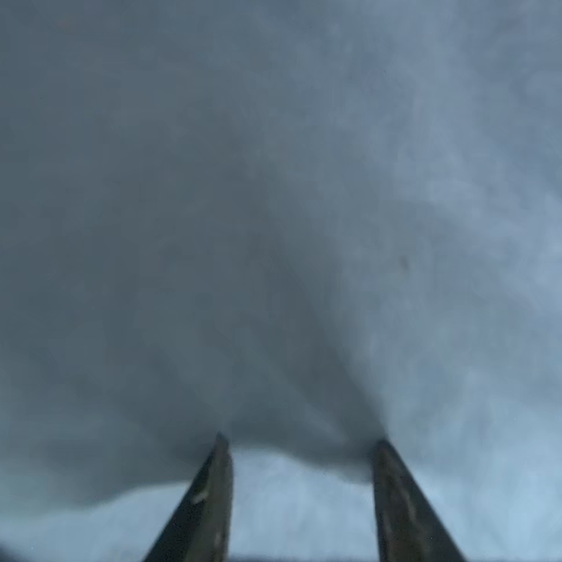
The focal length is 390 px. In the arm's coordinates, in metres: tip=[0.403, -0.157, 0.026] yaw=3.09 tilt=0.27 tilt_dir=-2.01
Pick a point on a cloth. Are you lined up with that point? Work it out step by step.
Cloth: pixel (302, 179)
Where the gripper would land: (295, 431)
Offset right in the image ≈ 0.002 m
Offset up in the image ≈ 0.063 m
Image right, in the arm's axes = (cos(yaw), sin(yaw)) = (cos(3.09), sin(3.09)) = (-0.999, 0.052)
Image up, in the arm's axes = (-sin(yaw), cos(yaw)) = (-0.052, -0.999)
Move = offset right * image right + offset up * image up = 0.002 * (-0.999, 0.052) + 0.063 * (-0.052, -0.999) = (-0.005, -0.063) m
New position = tip + move = (0.403, -0.157) + (-0.005, -0.063) = (0.398, -0.220) m
Distance to move = sqrt((-0.005)^2 + (-0.063)^2) = 0.063 m
Lined up (within 0.02 m)? 0.063 >= 0.02, so no
